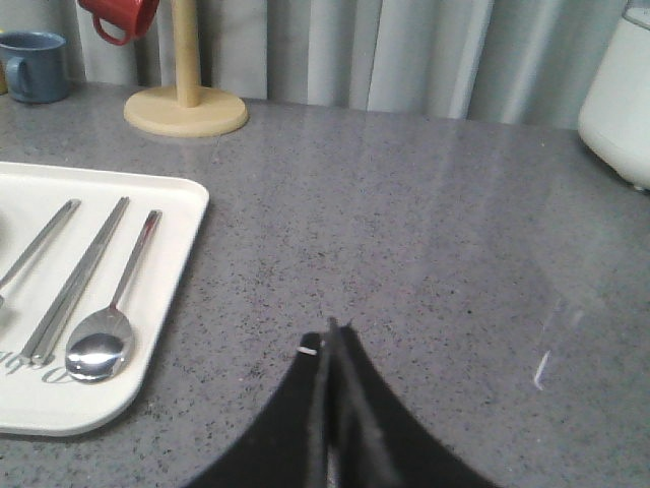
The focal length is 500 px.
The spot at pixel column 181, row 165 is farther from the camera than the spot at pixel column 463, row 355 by 18.5 cm.
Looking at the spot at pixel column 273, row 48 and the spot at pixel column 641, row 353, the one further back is the spot at pixel column 273, row 48.
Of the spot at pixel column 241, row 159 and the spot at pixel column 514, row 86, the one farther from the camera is the spot at pixel column 514, row 86.
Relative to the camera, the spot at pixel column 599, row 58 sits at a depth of 67.9 cm.
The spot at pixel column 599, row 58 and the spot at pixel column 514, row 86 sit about 11.0 cm from each other.
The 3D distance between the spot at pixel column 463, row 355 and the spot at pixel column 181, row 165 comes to 34.2 cm.
